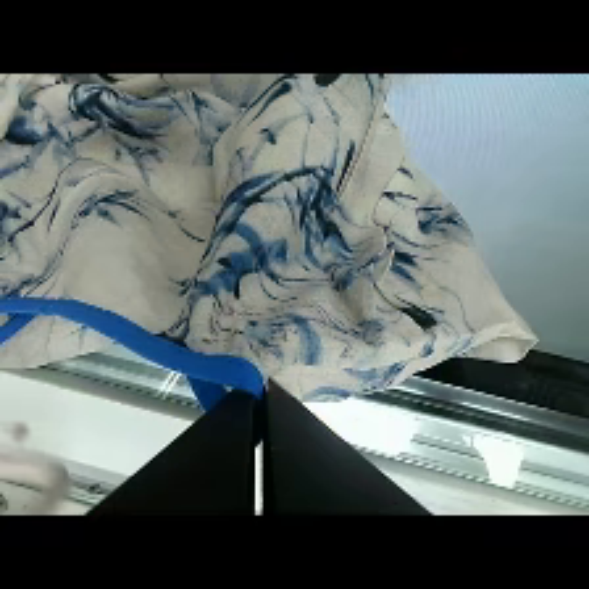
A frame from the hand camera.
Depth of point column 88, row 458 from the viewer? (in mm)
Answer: 481
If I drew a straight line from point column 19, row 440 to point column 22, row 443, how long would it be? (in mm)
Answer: 3
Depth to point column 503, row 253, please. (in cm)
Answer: 37.0
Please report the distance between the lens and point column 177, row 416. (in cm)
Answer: 45.4
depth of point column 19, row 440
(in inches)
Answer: 19.2
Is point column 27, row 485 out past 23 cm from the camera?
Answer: yes
